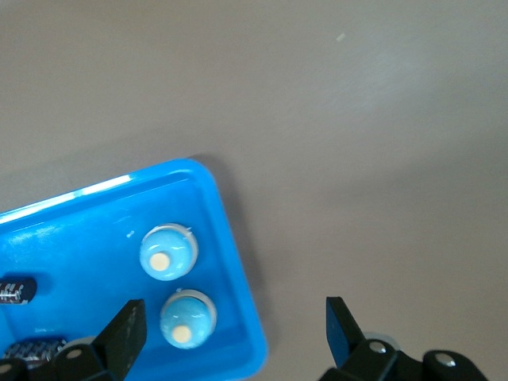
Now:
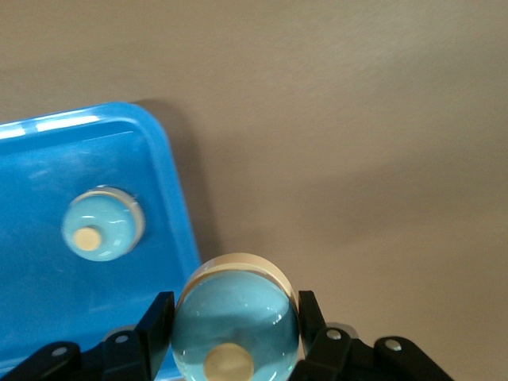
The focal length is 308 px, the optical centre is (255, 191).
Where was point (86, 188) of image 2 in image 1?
[155, 225]
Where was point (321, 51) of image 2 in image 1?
[322, 106]
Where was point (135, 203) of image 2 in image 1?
[190, 233]
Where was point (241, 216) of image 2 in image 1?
[274, 238]
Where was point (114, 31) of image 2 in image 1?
[172, 110]
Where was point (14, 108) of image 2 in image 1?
[104, 171]
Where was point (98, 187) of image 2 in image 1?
[163, 223]
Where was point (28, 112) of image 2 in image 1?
[113, 172]
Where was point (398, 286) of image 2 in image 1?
[415, 290]
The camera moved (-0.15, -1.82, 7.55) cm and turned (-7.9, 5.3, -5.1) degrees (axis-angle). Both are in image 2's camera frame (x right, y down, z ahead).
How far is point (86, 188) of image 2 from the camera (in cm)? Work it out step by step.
In image 1: (155, 225)
Lens distortion: small
Without the rotation = (155, 225) rotated by (7.9, -5.3, 5.1) degrees = (122, 172)
Disparity in x = 122 - 86 = 36 px
Pixels from centre = 122 - 255 = -133 px
Depth = (focal length · move right - pixels from centre · move ahead) / disparity = (308 · (-0.15) - (-133) · 7.55) / 36 = (-46.2 - (-1004.15)) / 36 = 957.95 / 36 = 26.6 cm
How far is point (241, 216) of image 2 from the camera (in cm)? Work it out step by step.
In image 1: (274, 238)
Lens distortion: small
Without the rotation = (274, 238) rotated by (7.9, -5.3, 5.1) degrees = (243, 195)
Disparity in y = 195 - 216 = -21 px
Pixels from centre = 195 - 191 = 4 px
Depth = (focal length · move down - pixels from centre · move ahead) / disparity = (308 · (-1.82) - 4 · 7.55) / (-21) = (-560.56 - 30.2) / (-21) = -590.76 / (-21) = 28.1 cm
